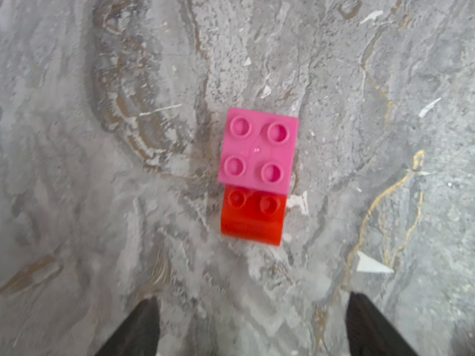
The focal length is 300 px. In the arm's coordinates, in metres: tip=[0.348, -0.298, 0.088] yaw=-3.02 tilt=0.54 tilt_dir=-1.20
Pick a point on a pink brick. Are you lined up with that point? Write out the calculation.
Pink brick: pixel (257, 147)
Where the gripper would land: (272, 245)
Offset right in the picture ≈ -0.002 m
Offset up in the picture ≈ 0.049 m
Picture right, in the arm's axes = (cos(yaw), sin(yaw)) = (cos(-3.02), sin(-3.02)) = (-0.993, -0.121)
Picture up, in the arm's axes = (-sin(yaw), cos(yaw)) = (0.121, -0.993)
Move = offset right × picture right + offset up × picture up = -0.002 × (-0.993, -0.121) + 0.049 × (0.121, -0.993) = (0.008, -0.048) m
Target = tip + move = (0.348, -0.298) + (0.008, -0.048) = (0.356, -0.346) m
Distance to move = √(0.008² + (-0.048)²) = 0.049 m
Lined up (within 0.02 m)? 0.049 ≥ 0.02, so no
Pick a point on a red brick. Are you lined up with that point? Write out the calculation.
Red brick: pixel (253, 220)
Where the gripper would land: (272, 245)
Offset right in the picture ≈ -0.006 m
Offset up in the picture ≈ 0.017 m
Picture right, in the arm's axes = (cos(yaw), sin(yaw)) = (cos(-3.02), sin(-3.02)) = (-0.993, -0.121)
Picture up, in the arm's axes = (-sin(yaw), cos(yaw)) = (0.121, -0.993)
Move = offset right × picture right + offset up × picture up = -0.006 × (-0.993, -0.121) + 0.017 × (0.121, -0.993) = (0.008, -0.016) m
Target = tip + move = (0.348, -0.298) + (0.008, -0.016) = (0.356, -0.314) m
Distance to move = √(0.008² + (-0.016)²) = 0.018 m
Lined up (within 0.02 m)? 0.018 < 0.02, so yes
